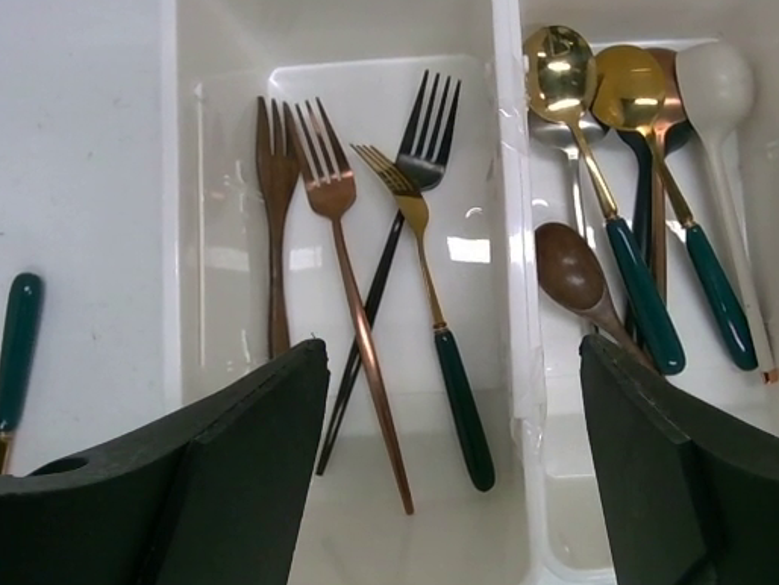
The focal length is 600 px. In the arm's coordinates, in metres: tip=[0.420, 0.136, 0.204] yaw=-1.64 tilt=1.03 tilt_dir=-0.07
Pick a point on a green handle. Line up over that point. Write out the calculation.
Green handle: at (17, 344)
Where the gripper would land: (467, 359)
Offset right in the image ~ -0.240 m
Offset up in the image ~ 0.010 m
Image right, in the arm's axes = (cos(yaw), sin(yaw)) = (cos(-1.64), sin(-1.64)) = (-0.069, -0.998)
Image up, in the arm's axes = (-sin(yaw), cos(yaw)) = (0.998, -0.069)
Move = offset right * image right + offset up * image up = -0.240 * (-0.069, -0.998) + 0.010 * (0.998, -0.069) = (0.027, 0.239) m
New position = tip + move = (0.420, 0.136) + (0.027, 0.239) = (0.447, 0.375) m
Length of the move = sqrt(0.027**2 + 0.239**2) = 0.241 m
Lined up already (within 0.02 m)? 0.241 >= 0.02, so no
